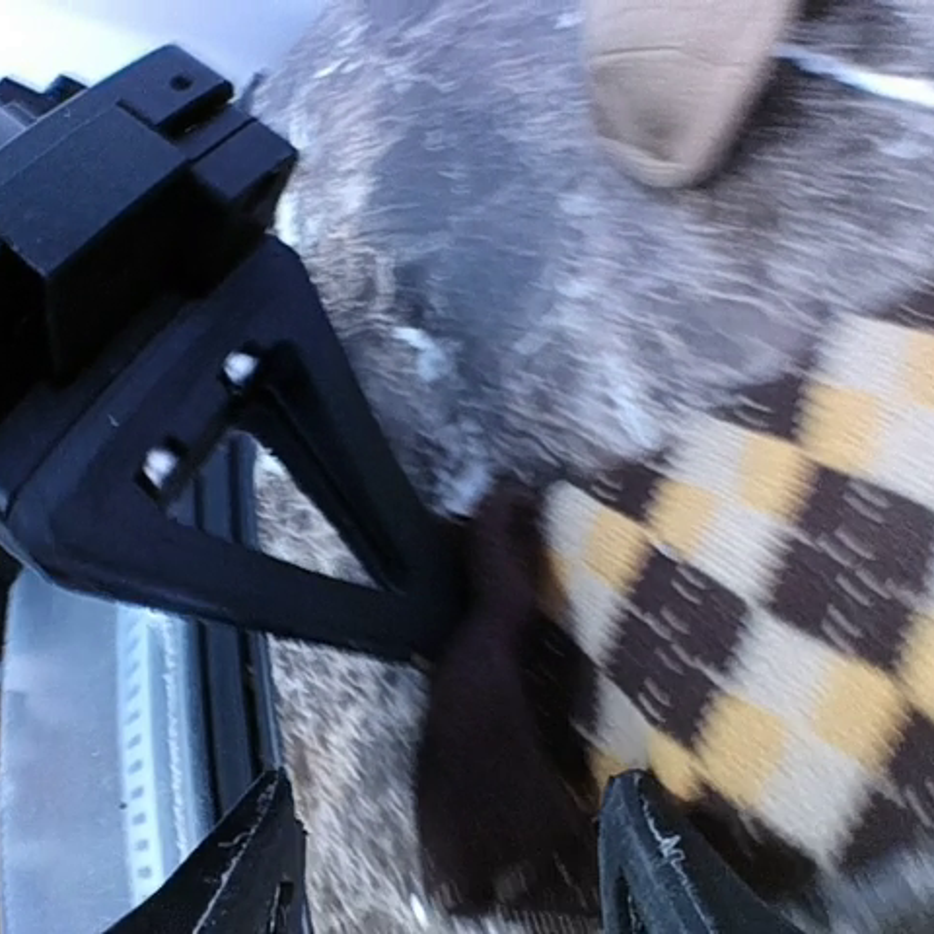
* **forward distance from the fingertips along the gripper's axis to the tan sock:** 5.8 centimetres
* **wrist cam up-down from the gripper axis to the tan sock:** 10.8 centimetres up
* **the tan sock lateral offset from jaws:** 3.9 centimetres right
